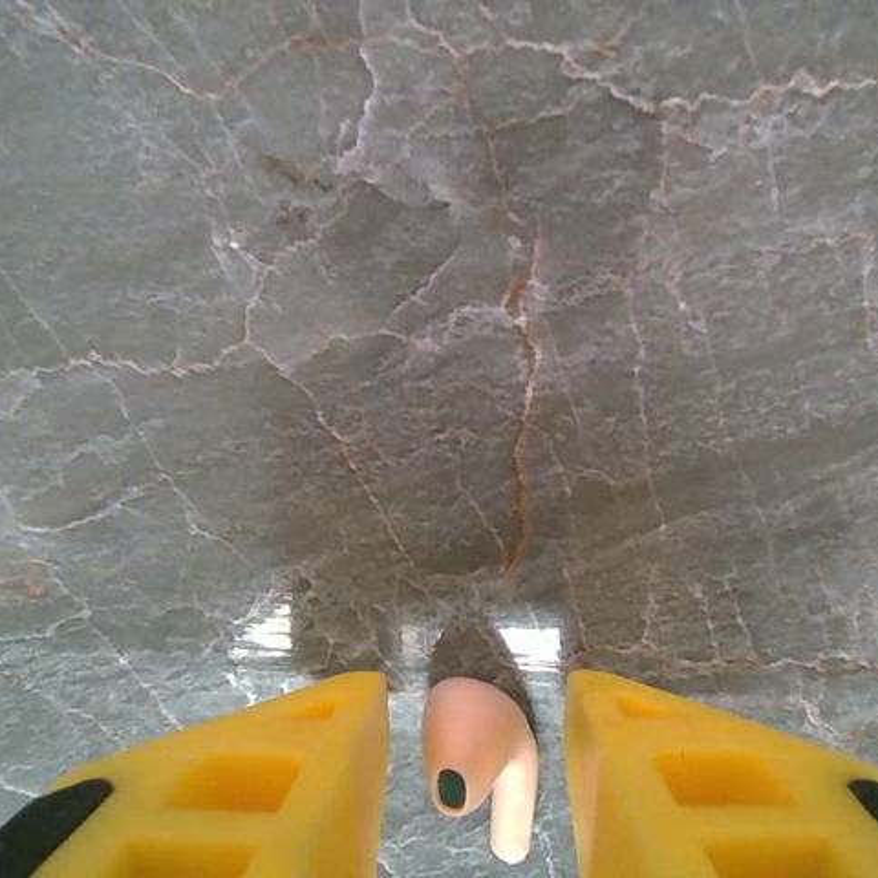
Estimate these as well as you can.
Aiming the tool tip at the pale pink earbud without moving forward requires 0 mm to the right and 2 mm down.
